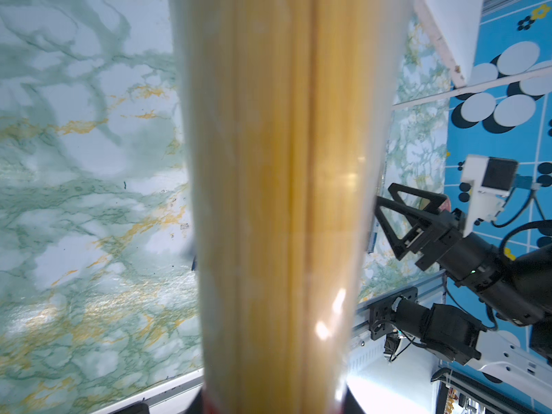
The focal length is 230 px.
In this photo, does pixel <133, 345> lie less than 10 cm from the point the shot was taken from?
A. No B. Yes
A. No
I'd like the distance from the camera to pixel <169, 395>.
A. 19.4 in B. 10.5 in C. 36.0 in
B. 10.5 in
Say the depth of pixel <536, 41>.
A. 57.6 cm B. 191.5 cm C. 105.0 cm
A. 57.6 cm
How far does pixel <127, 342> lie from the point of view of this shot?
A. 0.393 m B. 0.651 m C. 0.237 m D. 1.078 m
C. 0.237 m
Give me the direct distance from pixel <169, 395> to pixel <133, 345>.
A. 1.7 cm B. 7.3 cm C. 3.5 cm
B. 7.3 cm
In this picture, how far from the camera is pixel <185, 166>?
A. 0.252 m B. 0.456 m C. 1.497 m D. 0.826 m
A. 0.252 m
